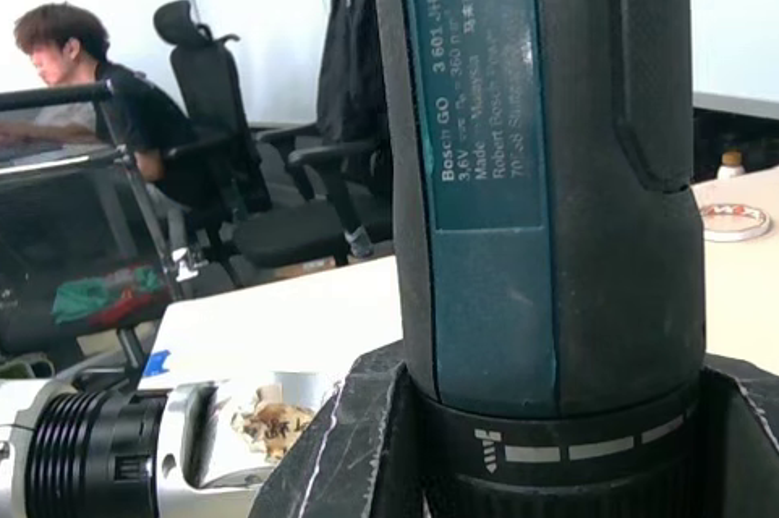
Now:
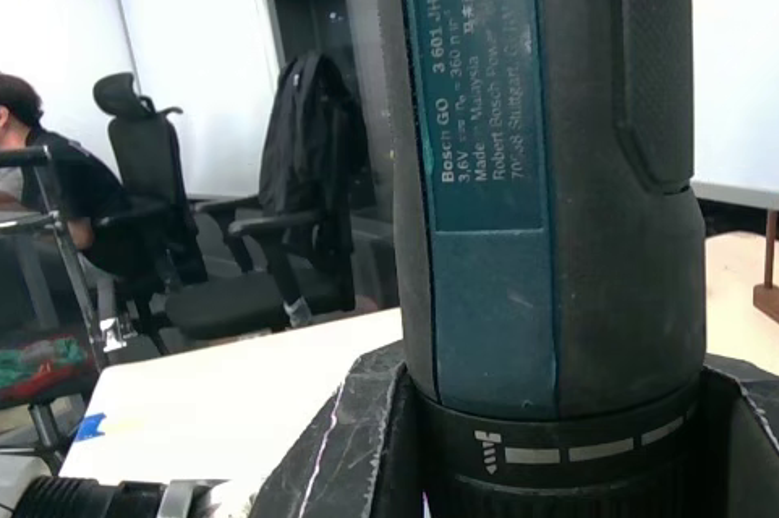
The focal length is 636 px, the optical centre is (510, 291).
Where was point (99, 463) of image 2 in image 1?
hidden
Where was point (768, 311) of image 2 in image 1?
out of view
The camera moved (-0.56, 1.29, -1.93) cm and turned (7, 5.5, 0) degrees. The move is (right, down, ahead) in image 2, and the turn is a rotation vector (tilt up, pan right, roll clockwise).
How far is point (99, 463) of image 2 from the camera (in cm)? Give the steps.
In image 1: hidden, so can't triangulate
Estimated depth ≈ 47.0 cm
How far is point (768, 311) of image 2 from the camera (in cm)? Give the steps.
In image 1: out of view, so can't triangulate
Estimated depth ≈ 62.4 cm
